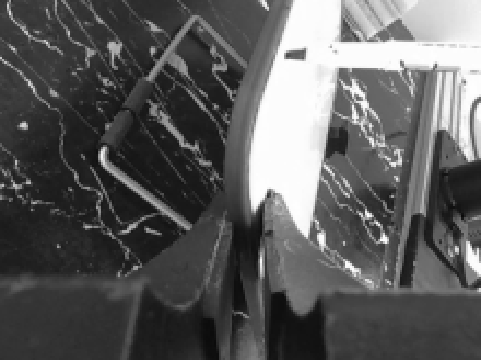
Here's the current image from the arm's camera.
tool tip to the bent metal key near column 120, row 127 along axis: 10.1 centimeters
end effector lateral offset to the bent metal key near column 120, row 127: left by 7.7 centimeters
